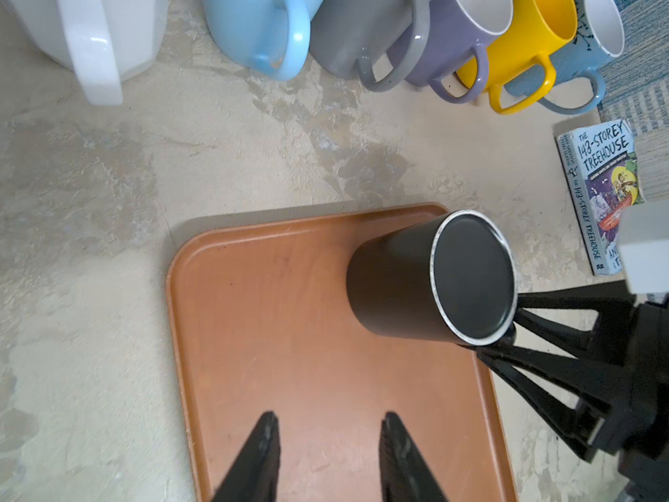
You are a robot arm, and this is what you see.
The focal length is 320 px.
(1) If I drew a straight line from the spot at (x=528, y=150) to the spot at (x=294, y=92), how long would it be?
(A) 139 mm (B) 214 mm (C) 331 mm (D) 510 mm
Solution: C
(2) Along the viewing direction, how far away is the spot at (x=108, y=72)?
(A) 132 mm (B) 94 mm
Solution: A
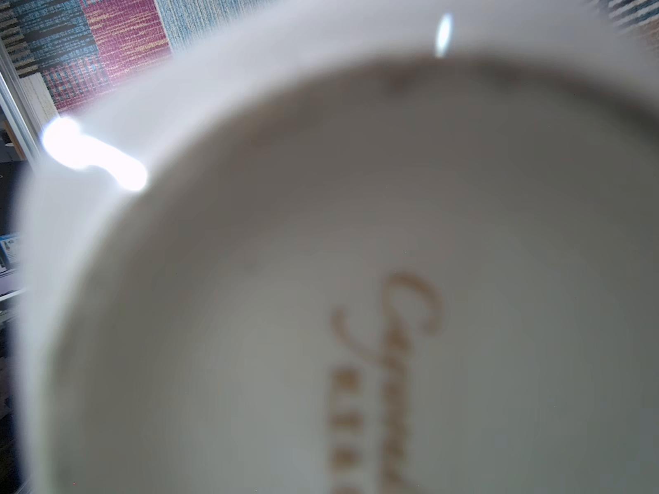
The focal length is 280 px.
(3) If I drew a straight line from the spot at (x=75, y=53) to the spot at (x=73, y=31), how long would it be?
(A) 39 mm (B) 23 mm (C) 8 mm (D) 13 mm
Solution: A
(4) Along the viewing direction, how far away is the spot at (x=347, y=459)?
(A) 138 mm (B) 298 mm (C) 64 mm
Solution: C
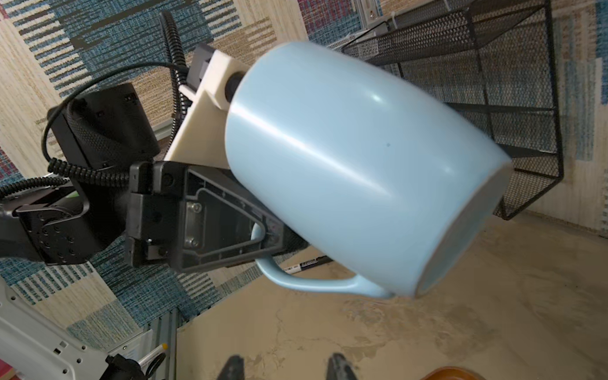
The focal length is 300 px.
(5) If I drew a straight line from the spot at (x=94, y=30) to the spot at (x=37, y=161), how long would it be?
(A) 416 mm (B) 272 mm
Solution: B
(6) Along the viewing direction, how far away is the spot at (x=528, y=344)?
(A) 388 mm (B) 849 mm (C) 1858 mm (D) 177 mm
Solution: A
